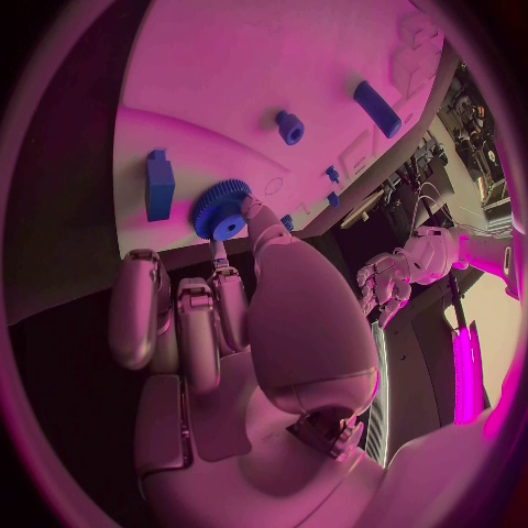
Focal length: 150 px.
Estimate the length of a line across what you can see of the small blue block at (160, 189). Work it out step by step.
Physical size: about 3.2 cm
Endpoints: (160, 150), (160, 220)
Apparent size = 220 - 150 = 70 px
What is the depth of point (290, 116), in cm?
6.8
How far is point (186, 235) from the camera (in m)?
0.143
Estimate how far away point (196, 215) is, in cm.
11.5
